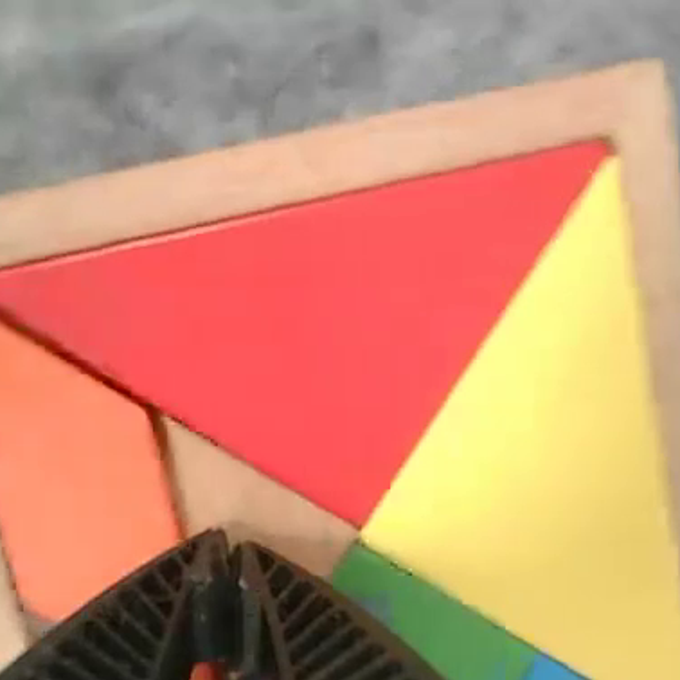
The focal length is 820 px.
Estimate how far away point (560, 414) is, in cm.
12.8
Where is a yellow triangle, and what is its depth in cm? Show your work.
Position in the image: (524, 504)
Endpoints: (388, 491), (660, 450)
Size in the image = √((660 - 388)² + (491 - 450)²) = 275 px
Real size ≈ 4.4 cm
Depth = focal length · real size / size in the image = 820 · 4.4 / 275 = 13.1 cm
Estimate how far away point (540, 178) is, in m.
0.124
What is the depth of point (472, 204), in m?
0.123
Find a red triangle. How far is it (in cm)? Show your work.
Position in the image: (304, 333)
Endpoints: (284, 209), (353, 522)
Size in the image = √((353 - 284)² + (522 - 209)²) = 321 px
Real size ≈ 4.9 cm
Depth = focal length · real size / size in the image = 820 · 4.9 / 321 = 12.5 cm
